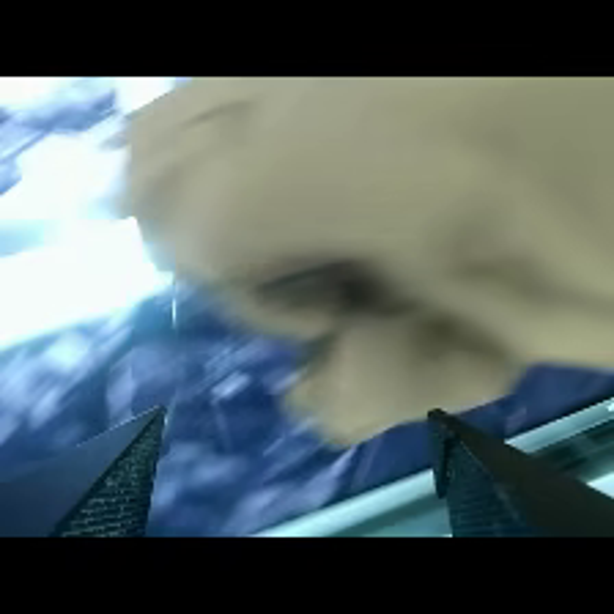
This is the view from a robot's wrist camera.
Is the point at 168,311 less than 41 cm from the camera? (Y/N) Y
